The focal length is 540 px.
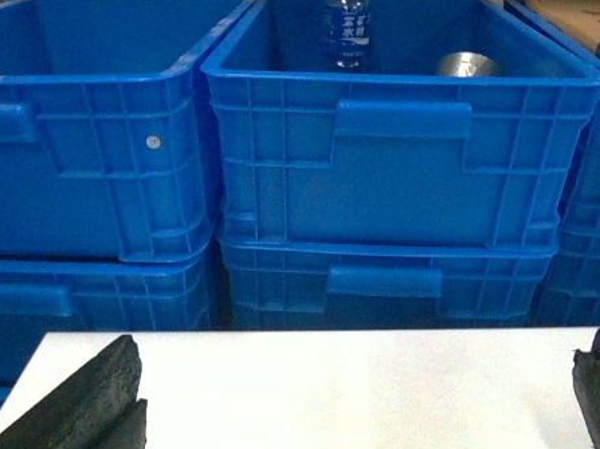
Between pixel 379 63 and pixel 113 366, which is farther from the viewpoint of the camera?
pixel 379 63

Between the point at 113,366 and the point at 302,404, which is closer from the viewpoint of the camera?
the point at 113,366

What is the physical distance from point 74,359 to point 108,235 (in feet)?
0.347

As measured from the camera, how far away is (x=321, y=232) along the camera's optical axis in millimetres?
495

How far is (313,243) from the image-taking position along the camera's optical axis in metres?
0.500

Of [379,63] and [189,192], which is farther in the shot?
[379,63]

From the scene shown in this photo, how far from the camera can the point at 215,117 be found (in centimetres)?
48.2

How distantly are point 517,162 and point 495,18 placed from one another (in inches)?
12.12

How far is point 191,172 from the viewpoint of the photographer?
454 mm

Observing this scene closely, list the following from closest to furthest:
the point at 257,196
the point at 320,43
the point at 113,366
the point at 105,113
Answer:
1. the point at 113,366
2. the point at 105,113
3. the point at 257,196
4. the point at 320,43

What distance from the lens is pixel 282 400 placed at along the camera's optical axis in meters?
0.413

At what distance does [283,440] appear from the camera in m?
0.382

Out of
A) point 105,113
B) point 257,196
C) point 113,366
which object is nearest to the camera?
point 113,366

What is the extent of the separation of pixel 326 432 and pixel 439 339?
136 millimetres

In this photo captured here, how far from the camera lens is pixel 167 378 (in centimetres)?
43.3

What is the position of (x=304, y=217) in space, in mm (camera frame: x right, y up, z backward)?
(3, 6, -488)

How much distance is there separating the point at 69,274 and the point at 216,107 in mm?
192

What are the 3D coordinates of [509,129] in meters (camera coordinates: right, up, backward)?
(0.167, 0.077, -0.428)

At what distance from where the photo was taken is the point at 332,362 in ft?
1.460

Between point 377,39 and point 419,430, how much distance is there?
23.09 inches

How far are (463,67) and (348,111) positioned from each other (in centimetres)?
26.4

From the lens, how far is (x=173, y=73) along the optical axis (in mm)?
397

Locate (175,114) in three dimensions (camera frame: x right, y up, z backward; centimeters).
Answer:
(-9.4, 8.3, -41.2)
